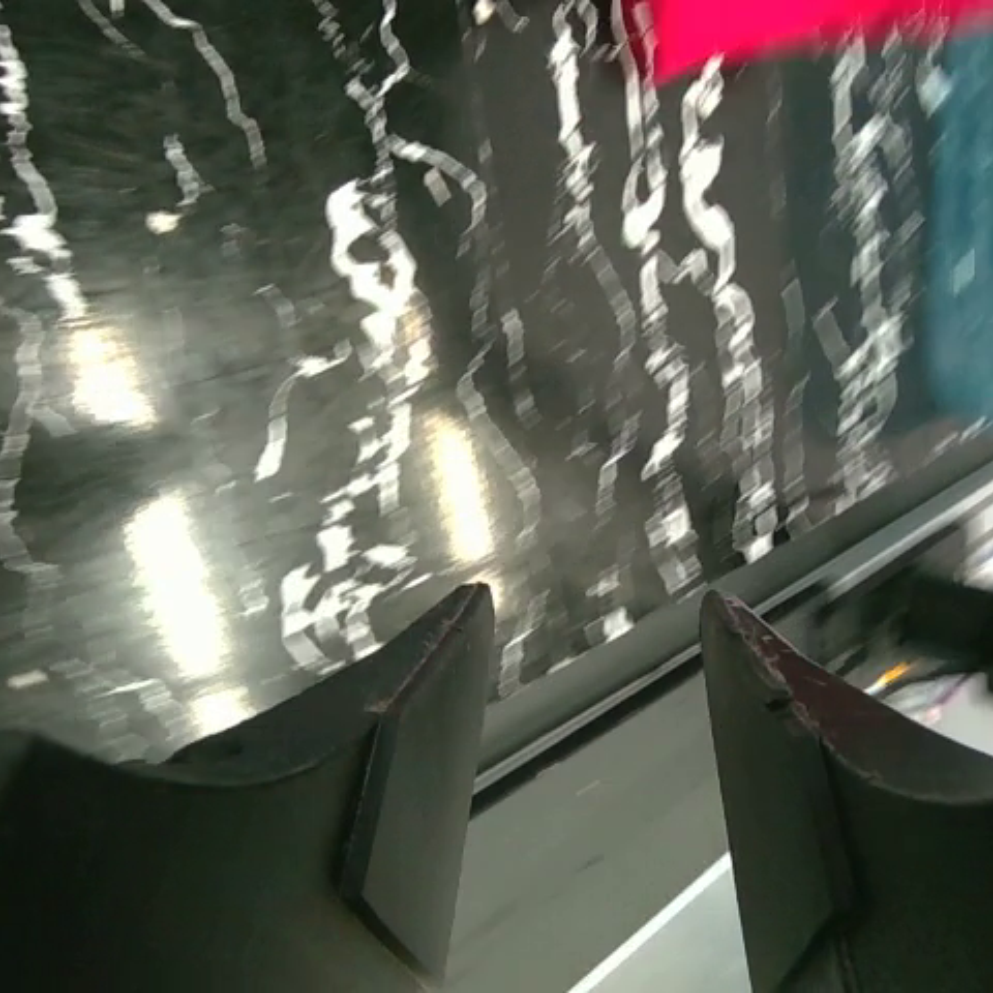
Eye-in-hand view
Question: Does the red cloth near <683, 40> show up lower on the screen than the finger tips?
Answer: No.

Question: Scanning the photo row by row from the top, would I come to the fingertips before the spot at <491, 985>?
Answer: Yes.

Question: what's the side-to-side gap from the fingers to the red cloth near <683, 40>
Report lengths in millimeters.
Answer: 31 millimeters right or so.

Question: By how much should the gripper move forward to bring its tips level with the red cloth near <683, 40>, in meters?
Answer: 0.265 meters along the approach axis.

